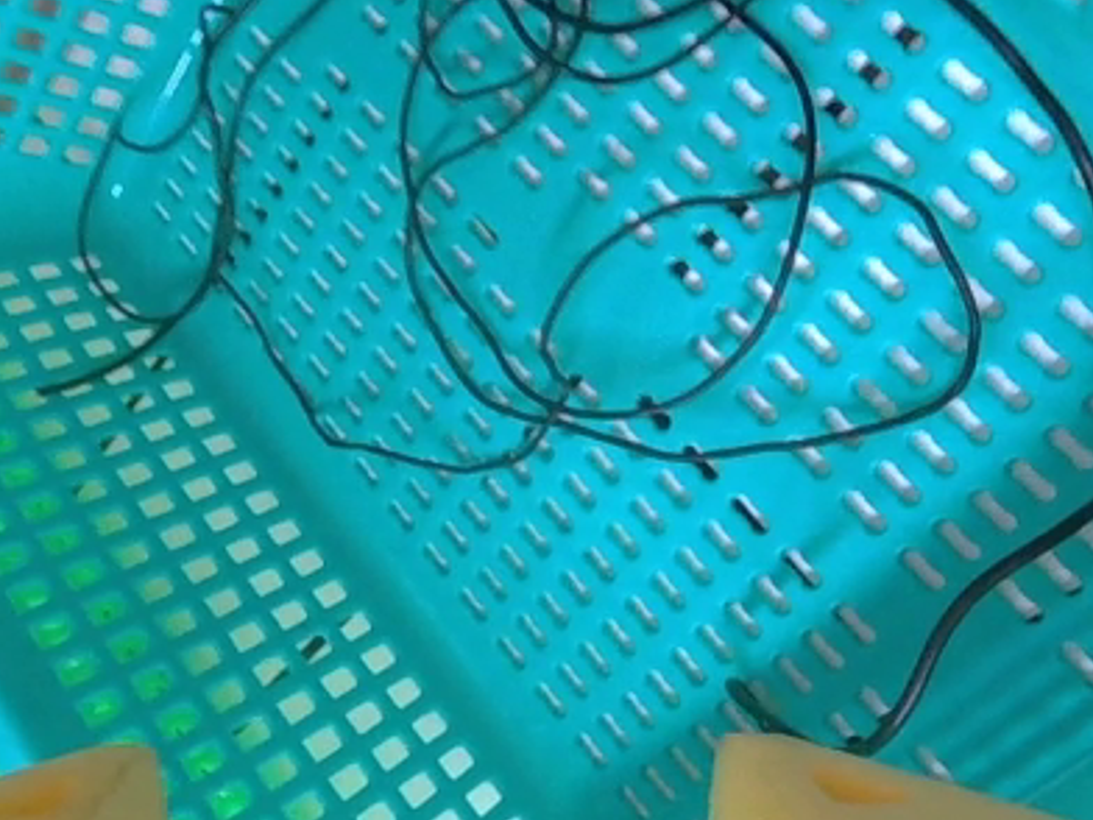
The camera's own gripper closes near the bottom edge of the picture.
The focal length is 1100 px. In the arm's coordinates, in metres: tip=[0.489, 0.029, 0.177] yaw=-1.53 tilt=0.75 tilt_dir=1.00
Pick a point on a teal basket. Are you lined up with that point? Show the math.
Teal basket: pixel (427, 698)
Going straight down, the gripper lands at: (907, 519)
Offset right in the image ≈ -0.109 m
Offset up in the image ≈ -0.054 m
Image right, in the arm's axes = (cos(yaw), sin(yaw)) = (cos(-1.53), sin(-1.53)) = (0.041, -0.999)
Image up, in the arm's axes = (-sin(yaw), cos(yaw)) = (0.999, 0.041)
Move = offset right × image right + offset up × image up = -0.109 × (0.041, -0.999) + (-0.054) × (0.999, 0.041) = (-0.058, 0.107) m
New position = tip + move = (0.489, 0.029) + (-0.058, 0.107) = (0.431, 0.136) m
Distance to move = √((-0.058)² + 0.107²) = 0.122 m
Lined up (within 0.02 m)? 0.122 ≥ 0.02, so no
